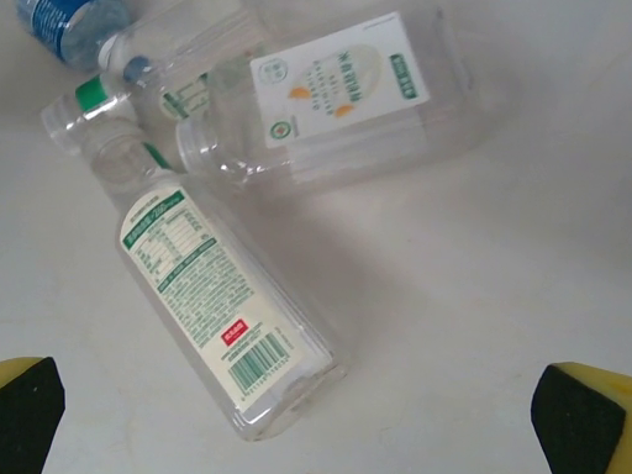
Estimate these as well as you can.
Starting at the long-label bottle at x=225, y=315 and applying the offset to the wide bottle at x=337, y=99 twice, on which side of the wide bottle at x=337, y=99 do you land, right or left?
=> right
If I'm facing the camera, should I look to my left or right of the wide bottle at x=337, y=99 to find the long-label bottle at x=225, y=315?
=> right
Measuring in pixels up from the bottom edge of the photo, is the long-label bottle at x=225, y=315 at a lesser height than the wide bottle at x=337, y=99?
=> yes
